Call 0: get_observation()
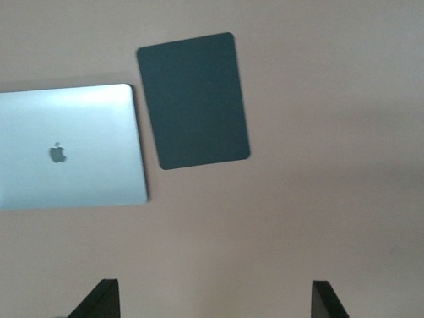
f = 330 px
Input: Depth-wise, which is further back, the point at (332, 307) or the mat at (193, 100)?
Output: The mat at (193, 100).
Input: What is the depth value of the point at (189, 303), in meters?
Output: Approx. 0.655 meters.
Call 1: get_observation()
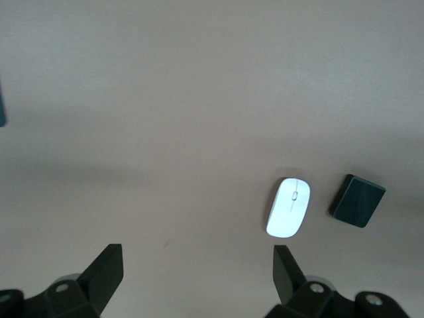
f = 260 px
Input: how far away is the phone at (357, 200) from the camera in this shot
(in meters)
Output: Approx. 0.454 meters.
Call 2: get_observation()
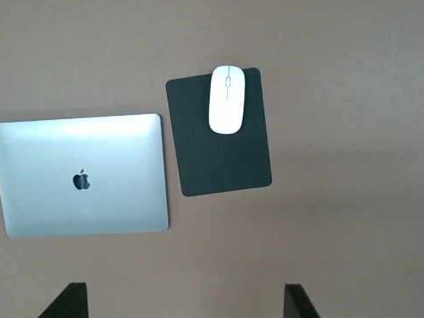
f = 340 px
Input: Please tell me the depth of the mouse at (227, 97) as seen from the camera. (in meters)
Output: Approx. 0.558 meters.
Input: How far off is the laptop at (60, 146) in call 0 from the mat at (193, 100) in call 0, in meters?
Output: Approx. 0.251 meters.
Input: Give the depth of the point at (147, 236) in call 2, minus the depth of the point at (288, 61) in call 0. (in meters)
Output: 0.092 meters.
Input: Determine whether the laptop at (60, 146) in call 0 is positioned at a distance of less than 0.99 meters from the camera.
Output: Yes.
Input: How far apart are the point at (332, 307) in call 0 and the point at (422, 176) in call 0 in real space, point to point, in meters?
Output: Approx. 0.531 meters.
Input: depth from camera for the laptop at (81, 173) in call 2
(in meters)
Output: Approx. 0.596 meters.
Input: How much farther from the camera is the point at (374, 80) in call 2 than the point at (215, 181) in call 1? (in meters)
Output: 0.148 meters.
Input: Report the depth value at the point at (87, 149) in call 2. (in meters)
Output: Approx. 0.590 meters.
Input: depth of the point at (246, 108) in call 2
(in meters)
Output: Approx. 0.591 meters.
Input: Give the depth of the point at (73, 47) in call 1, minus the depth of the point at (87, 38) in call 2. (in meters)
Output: -0.203 meters.
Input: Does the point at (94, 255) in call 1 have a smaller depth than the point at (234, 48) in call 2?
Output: Yes.
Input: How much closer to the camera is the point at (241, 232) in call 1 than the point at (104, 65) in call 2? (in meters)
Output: 0.114 meters.
